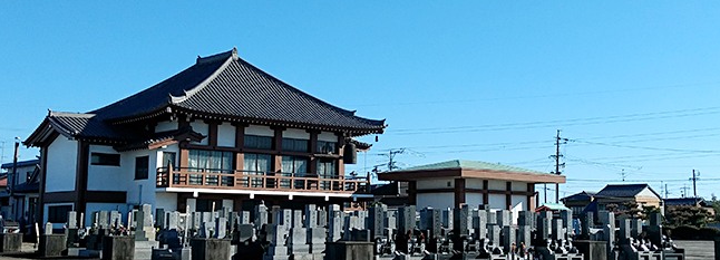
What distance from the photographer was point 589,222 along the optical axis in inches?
825

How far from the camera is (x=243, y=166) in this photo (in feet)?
116

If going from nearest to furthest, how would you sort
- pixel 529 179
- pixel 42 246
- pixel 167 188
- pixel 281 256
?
pixel 281 256
pixel 42 246
pixel 167 188
pixel 529 179

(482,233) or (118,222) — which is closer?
(482,233)

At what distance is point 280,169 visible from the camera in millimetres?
36492

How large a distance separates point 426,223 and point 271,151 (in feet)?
63.3

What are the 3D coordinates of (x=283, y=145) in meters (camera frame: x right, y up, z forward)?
(-3.71, -0.76, 37.19)

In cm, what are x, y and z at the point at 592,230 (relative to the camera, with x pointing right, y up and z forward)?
(674, -291, 2171)

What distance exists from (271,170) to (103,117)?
8.99 metres

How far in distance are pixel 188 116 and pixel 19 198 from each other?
50.1 ft

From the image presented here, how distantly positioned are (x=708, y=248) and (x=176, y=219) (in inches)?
879

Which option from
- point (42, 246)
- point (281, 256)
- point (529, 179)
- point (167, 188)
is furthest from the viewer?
point (529, 179)

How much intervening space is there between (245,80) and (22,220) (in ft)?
41.5

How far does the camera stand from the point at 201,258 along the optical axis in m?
17.3

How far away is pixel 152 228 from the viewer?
2431 centimetres

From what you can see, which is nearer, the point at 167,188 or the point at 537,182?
the point at 167,188

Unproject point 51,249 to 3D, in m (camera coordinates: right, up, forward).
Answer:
(-9.62, -3.72, 24.25)

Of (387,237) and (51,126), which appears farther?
(51,126)

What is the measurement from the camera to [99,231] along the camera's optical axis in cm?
2488

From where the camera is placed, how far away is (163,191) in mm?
32755

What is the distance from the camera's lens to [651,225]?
71.7ft

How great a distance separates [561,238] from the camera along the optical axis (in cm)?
1938

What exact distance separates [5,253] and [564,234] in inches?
698
